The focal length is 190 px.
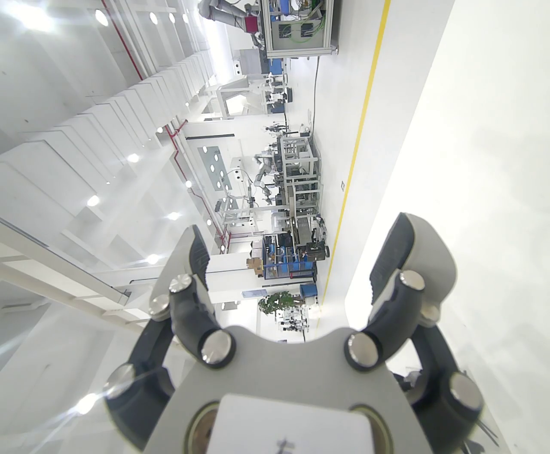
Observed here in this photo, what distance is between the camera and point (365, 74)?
1856 millimetres

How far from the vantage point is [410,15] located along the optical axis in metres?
1.222

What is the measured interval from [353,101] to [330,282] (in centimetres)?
352.0

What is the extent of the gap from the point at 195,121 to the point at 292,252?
592.9 centimetres

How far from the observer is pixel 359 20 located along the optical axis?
1868 mm

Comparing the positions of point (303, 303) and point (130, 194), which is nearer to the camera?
point (130, 194)

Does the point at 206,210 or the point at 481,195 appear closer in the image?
the point at 481,195

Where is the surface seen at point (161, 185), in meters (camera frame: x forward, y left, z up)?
(5.907, 4.019, 0.842)

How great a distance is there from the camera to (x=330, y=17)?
2.204 metres

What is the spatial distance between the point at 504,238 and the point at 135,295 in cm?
523.7

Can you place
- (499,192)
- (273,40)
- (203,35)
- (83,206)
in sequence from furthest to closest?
(203,35) → (83,206) → (273,40) → (499,192)

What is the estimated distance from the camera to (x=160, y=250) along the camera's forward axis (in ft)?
18.861

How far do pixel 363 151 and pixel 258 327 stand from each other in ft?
24.590

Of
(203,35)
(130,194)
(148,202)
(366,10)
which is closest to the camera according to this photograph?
(366,10)

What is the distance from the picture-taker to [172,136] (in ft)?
19.969

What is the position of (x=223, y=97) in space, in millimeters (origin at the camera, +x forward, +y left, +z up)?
(6719, 2407, 4029)

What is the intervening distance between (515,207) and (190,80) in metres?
7.766

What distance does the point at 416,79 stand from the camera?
123.8 cm

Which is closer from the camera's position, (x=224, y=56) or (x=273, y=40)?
(x=273, y=40)

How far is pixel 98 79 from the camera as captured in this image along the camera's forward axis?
437.7 cm

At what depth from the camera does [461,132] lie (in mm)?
247

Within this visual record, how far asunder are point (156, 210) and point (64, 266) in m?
3.097

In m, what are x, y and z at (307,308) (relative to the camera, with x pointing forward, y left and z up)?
(6.886, -0.557, -3.471)
